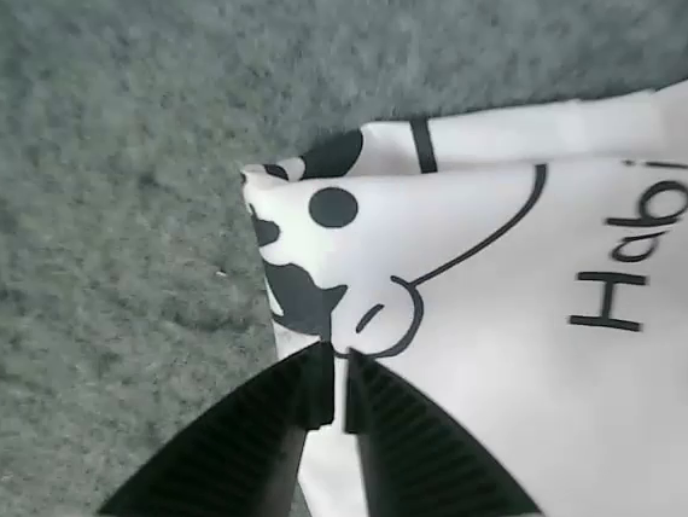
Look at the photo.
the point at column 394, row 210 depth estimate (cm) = 14.8
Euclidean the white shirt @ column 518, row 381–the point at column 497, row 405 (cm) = 1.0
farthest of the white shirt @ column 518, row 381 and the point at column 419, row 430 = white shirt @ column 518, row 381
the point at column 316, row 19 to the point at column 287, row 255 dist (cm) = 6.2
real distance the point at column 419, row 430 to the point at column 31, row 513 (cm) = 17.2
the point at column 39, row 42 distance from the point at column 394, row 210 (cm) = 10.2
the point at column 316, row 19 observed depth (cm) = 14.3
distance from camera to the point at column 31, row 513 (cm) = 20.0
